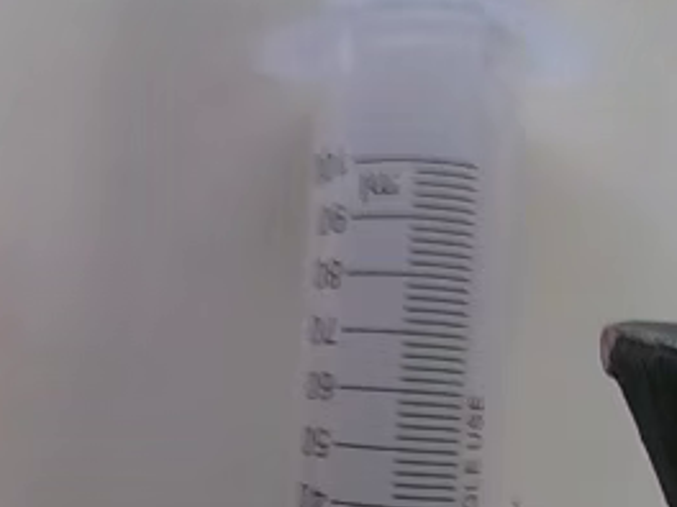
### Judge whether the syringe at (403, 434) lies more than 32cm away from the camera.
[a] No [b] Yes
[a]

### depth of the spot at pixel (426, 142)
[a] 31.2cm [b] 16.5cm
[b]

### Quick one: depth of the spot at pixel (670, 482)?
[a] 32.0cm [b] 17.3cm [c] 59.4cm [d] 9.3cm
[d]

### Tell me if the spot at pixel (396, 85) is beyond 7cm from the camera.
[a] No [b] Yes
[b]

